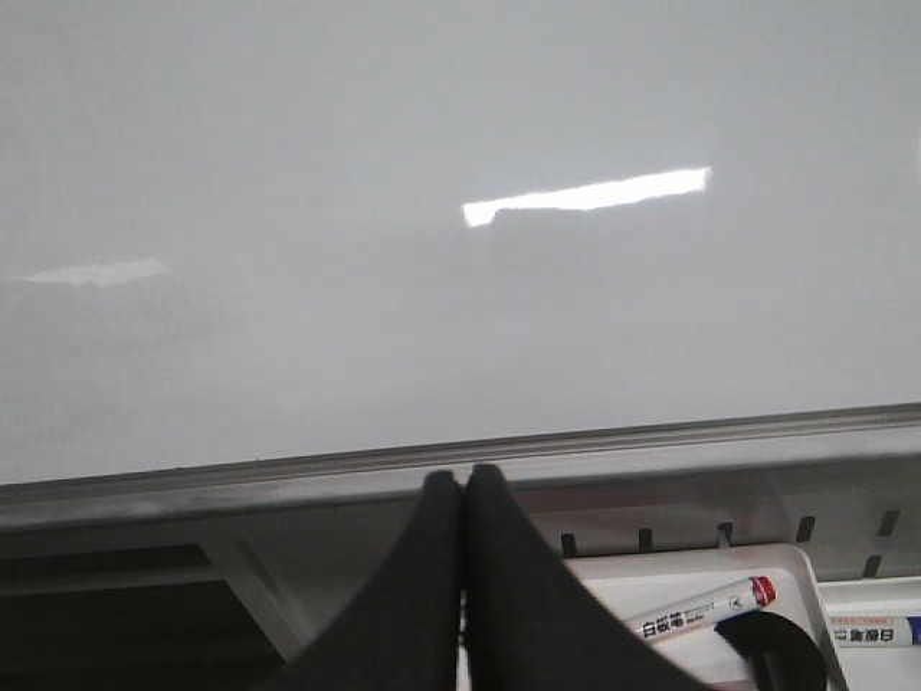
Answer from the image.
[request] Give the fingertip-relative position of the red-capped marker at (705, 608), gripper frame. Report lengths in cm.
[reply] 13.0 cm to the right; 20.1 cm down; 20.2 cm forward
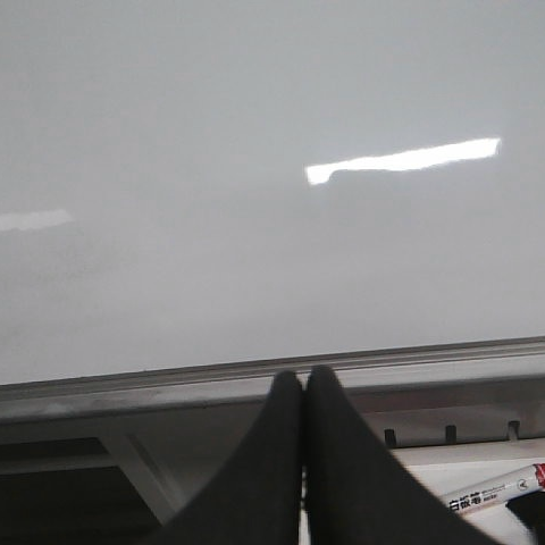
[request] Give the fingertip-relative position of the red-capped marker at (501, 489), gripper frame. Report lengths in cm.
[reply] 13.4 cm to the right; 20.7 cm down; 19.9 cm forward
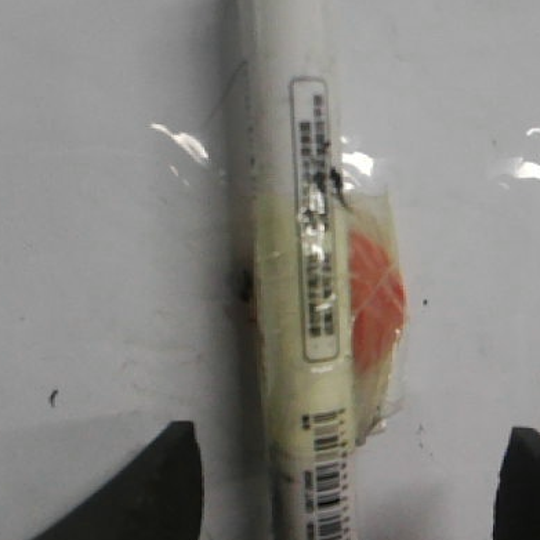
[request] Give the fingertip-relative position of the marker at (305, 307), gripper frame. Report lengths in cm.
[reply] 0.8 cm to the left; 2.7 cm up; 0.8 cm forward
